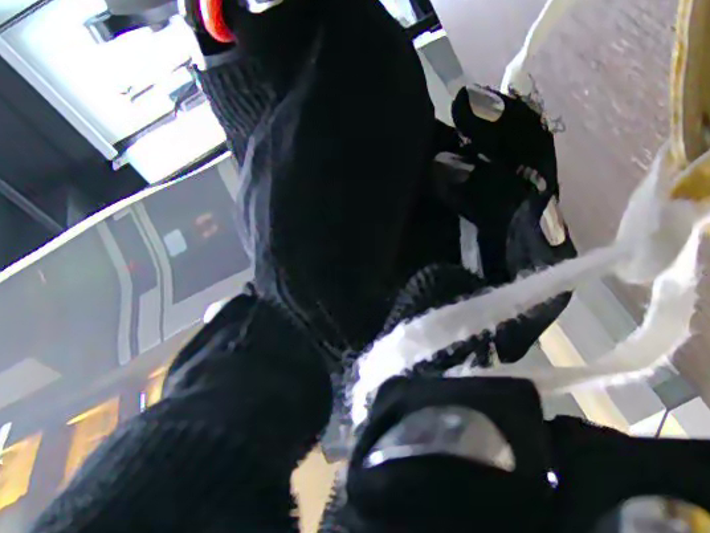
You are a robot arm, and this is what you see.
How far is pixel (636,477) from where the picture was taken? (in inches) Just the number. 2.5
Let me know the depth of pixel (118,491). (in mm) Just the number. 69
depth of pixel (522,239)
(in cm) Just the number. 19.8
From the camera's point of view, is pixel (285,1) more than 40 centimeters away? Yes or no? no
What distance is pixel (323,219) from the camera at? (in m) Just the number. 0.171
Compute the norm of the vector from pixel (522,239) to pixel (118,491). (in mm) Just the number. 149
